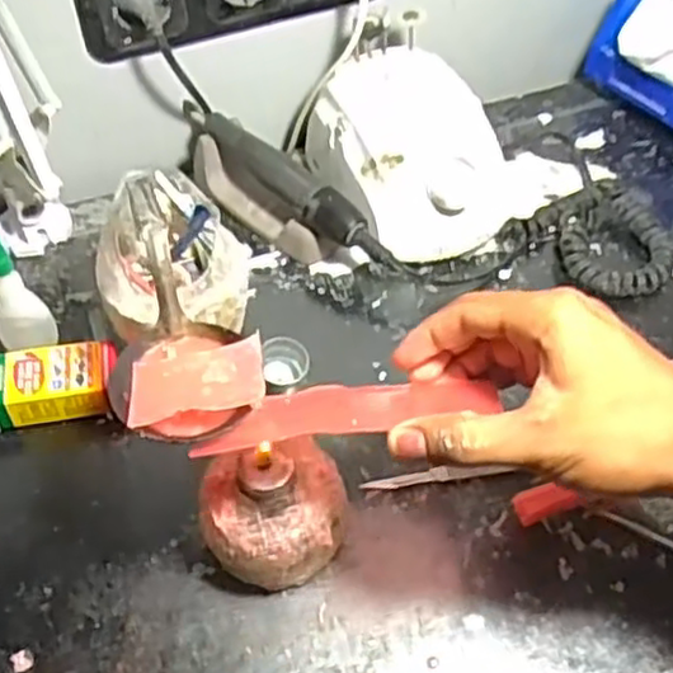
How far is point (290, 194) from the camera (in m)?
0.58
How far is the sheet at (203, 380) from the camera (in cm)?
40.7
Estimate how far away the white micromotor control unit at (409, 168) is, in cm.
59.5
